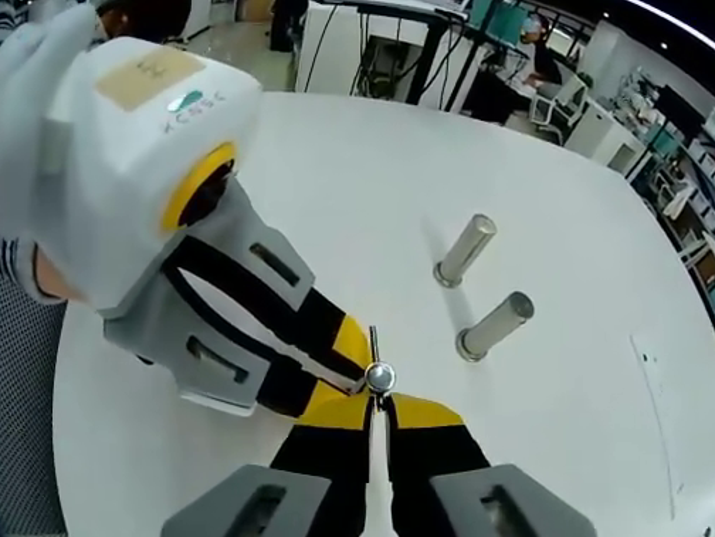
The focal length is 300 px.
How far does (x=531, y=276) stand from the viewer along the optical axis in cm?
26.4

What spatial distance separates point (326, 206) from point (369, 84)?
233.9 cm

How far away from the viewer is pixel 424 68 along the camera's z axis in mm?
606

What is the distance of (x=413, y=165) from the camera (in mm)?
326

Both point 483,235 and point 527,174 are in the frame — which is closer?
point 483,235

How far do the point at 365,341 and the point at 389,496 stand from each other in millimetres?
98

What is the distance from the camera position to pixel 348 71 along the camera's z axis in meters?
1.56

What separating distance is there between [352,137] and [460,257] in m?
0.21

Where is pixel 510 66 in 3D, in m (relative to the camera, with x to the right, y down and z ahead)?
(1.042, -1.386, 1.521)

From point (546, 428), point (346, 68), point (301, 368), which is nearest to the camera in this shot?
point (301, 368)

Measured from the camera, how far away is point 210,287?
0.630ft

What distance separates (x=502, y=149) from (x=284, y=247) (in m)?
0.44

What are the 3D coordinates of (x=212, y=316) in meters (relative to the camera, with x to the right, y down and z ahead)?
(-0.055, 0.018, 0.104)

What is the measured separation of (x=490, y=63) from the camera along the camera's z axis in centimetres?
162.3

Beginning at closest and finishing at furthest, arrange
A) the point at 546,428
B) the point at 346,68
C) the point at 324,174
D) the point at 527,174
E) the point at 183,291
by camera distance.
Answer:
the point at 183,291 < the point at 546,428 < the point at 324,174 < the point at 527,174 < the point at 346,68

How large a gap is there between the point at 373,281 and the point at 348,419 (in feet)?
0.46

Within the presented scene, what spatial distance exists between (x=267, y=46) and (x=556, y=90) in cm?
303.4

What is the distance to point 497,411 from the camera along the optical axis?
179 mm

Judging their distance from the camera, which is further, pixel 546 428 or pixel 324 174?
pixel 324 174

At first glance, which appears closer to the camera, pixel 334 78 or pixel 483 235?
pixel 483 235

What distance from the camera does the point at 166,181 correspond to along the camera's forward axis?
4.6cm

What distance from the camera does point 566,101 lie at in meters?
2.25

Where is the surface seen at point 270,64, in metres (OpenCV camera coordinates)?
(-0.831, -1.901, 2.262)
